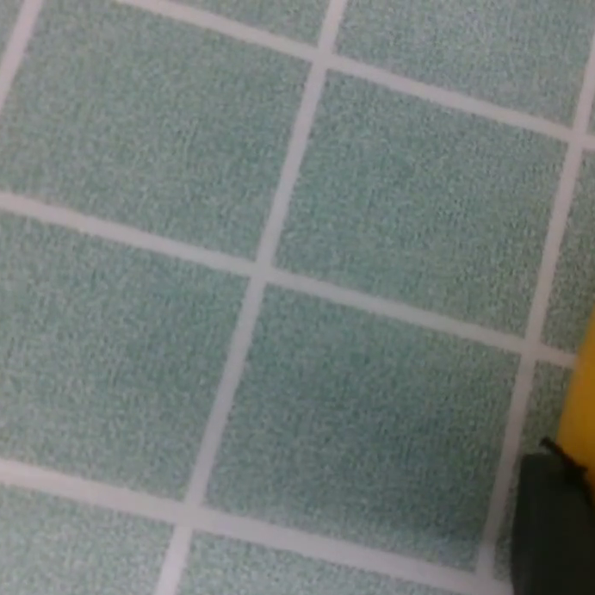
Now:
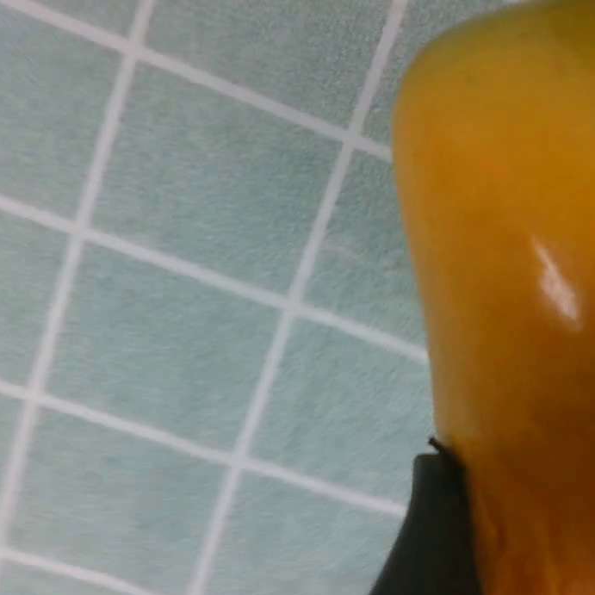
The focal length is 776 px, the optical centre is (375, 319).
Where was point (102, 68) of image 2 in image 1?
out of view
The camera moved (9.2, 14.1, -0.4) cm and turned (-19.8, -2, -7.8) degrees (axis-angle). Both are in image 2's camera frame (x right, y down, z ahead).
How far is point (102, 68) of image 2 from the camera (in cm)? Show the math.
Same point in image 1: out of view, so can't triangulate
Depth ≈ 15.5 cm
